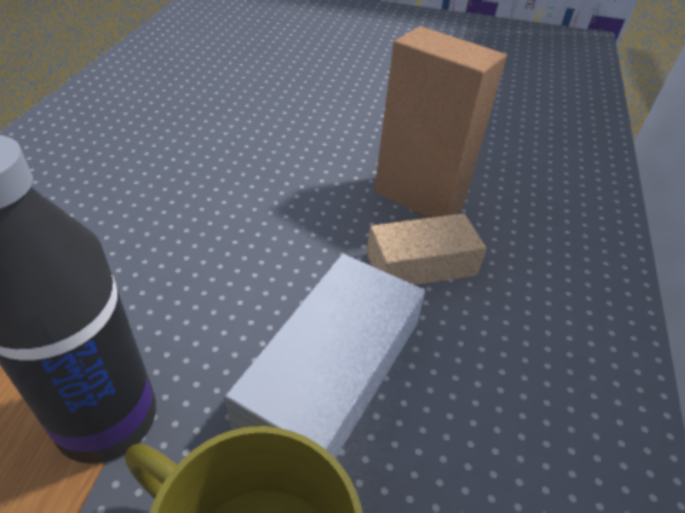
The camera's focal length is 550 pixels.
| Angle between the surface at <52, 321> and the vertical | 0° |
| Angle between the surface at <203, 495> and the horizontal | 90° |
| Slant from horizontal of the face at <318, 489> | 90° |
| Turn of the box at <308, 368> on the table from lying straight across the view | 61° |
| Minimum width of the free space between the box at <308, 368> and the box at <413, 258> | 1.5 centimeters |
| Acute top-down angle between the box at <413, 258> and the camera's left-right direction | 15° |
